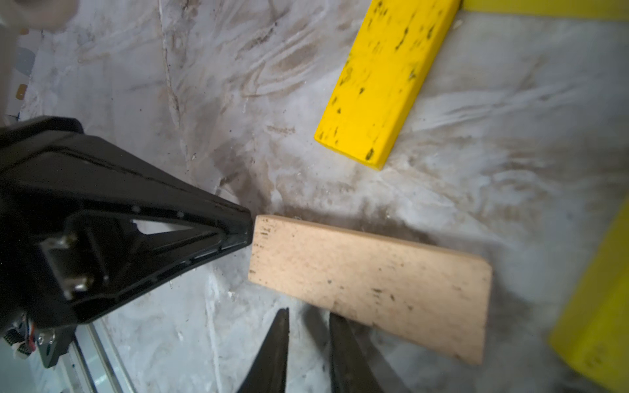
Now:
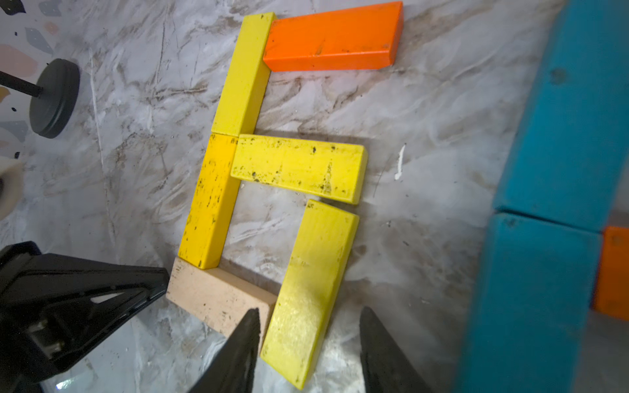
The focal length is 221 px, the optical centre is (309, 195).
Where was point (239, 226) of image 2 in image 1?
[441, 99]
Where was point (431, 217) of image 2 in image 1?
out of view
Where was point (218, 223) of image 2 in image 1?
[417, 82]
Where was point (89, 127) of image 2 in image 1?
out of view
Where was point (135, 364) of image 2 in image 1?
[207, 290]
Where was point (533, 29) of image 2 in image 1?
out of view
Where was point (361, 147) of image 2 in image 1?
out of view
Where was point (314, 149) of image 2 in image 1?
out of view
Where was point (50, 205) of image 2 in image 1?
[86, 75]
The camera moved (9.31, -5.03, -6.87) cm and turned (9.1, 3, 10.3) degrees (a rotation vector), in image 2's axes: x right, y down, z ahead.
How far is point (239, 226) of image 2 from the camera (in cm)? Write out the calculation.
Same point in image 1: (441, 99)
Lens distortion: small, but non-square pixels can throw off triangulation
Estimated depth ≈ 16.3 cm
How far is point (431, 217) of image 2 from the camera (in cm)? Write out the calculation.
Same point in image 1: out of view, so can't triangulate
Estimated depth ≈ 11.2 cm
